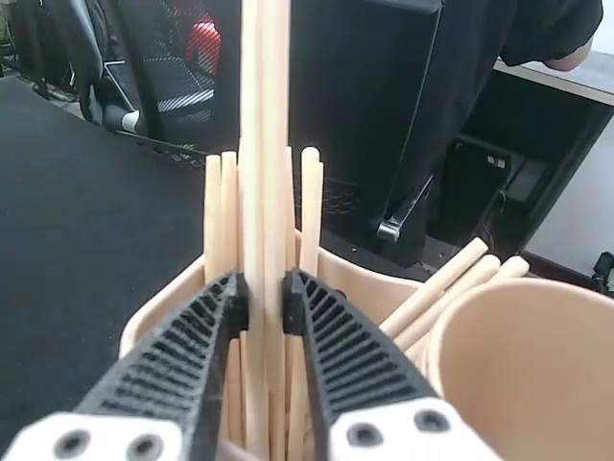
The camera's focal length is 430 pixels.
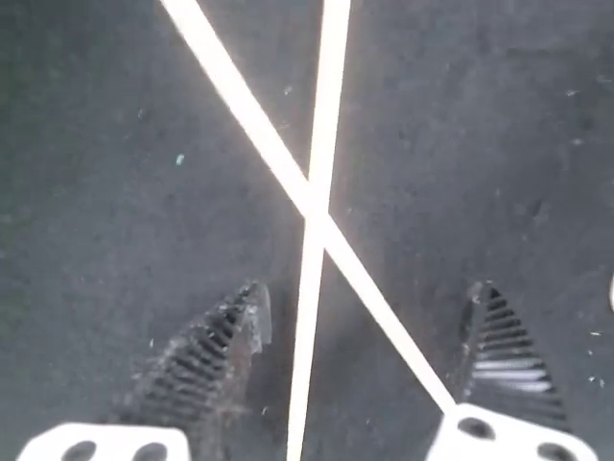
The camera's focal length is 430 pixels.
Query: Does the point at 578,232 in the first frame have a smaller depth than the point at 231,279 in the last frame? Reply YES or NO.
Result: NO
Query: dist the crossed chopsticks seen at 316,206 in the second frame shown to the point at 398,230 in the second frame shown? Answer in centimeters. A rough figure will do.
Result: 3 cm
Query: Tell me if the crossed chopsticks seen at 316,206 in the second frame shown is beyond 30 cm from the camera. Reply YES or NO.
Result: NO
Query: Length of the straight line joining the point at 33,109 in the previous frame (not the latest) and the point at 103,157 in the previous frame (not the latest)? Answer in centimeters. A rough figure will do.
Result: 12 cm
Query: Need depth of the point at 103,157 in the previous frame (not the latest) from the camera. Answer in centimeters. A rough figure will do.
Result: 43 cm
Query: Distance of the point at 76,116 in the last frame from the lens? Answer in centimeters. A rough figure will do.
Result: 11 cm
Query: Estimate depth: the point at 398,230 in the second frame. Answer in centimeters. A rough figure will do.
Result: 15 cm
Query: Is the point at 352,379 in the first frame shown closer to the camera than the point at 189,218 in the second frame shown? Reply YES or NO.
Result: YES
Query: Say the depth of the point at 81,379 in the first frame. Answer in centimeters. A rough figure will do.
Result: 26 cm
